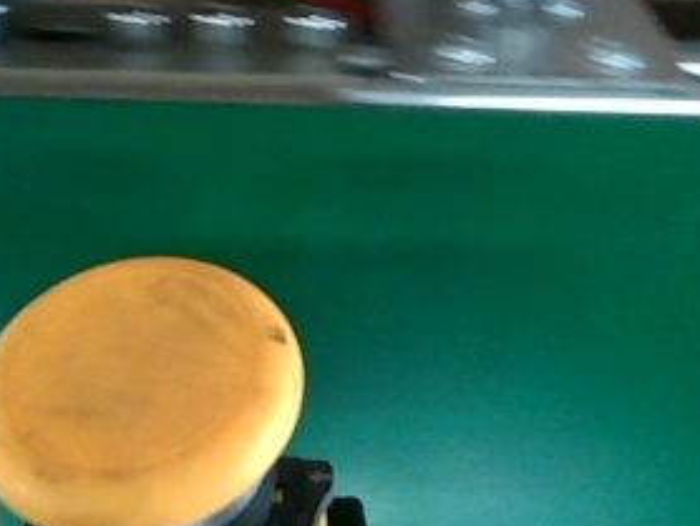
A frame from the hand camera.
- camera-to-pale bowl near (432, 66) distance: pale bowl not found
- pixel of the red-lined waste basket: no red-lined waste basket in view
- yellow-orange button position in the image: (139, 401)
- point (615, 202) distance to camera: 16.8 centimetres
